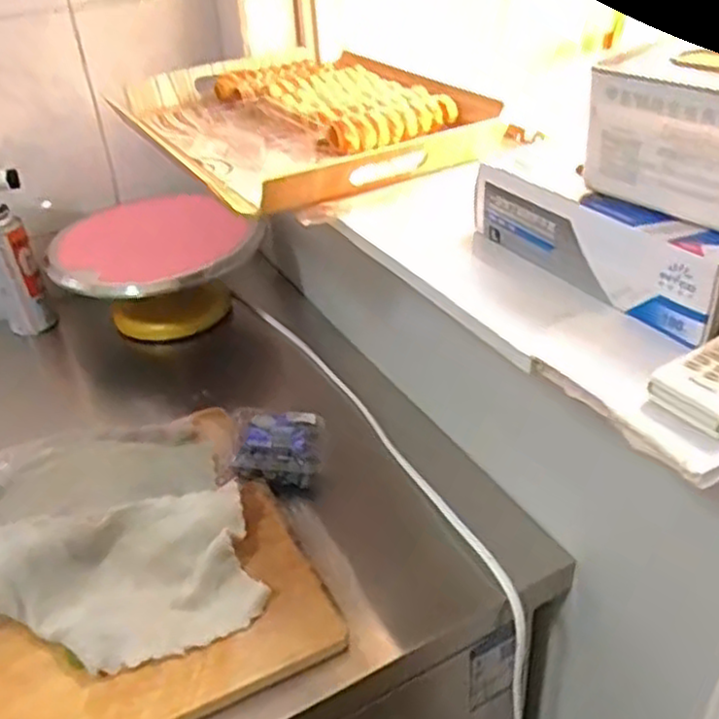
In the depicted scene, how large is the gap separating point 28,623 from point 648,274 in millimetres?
550

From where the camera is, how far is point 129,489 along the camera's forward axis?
69.8 cm

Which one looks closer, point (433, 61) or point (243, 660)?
point (243, 660)

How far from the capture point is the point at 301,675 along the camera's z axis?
0.61 meters

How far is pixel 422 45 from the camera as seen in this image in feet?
3.60

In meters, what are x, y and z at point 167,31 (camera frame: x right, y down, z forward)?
(-0.270, -0.462, 1.054)

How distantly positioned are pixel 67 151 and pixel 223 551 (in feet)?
2.17

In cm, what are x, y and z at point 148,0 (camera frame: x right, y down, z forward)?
(-29.2, -49.6, 103.4)

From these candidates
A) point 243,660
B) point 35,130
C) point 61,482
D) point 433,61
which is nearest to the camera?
point 243,660

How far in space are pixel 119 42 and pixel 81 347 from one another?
0.43 metres

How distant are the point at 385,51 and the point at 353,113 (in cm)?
36.4

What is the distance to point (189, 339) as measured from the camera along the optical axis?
1083 millimetres

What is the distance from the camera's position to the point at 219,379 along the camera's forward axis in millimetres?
1089

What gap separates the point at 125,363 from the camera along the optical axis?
3.547ft

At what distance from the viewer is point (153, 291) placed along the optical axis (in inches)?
38.35

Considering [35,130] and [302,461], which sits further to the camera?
[35,130]

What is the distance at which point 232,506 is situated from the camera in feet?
2.27

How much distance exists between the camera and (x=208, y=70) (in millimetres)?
956

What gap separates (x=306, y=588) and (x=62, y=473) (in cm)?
26.7

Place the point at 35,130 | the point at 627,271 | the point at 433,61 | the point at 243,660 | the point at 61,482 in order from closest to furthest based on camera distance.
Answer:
the point at 627,271 < the point at 243,660 < the point at 61,482 < the point at 35,130 < the point at 433,61

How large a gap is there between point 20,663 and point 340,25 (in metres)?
0.86

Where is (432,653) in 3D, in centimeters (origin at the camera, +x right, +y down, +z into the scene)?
(6.4, 25.6, 65.3)

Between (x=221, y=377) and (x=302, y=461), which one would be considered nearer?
(x=302, y=461)
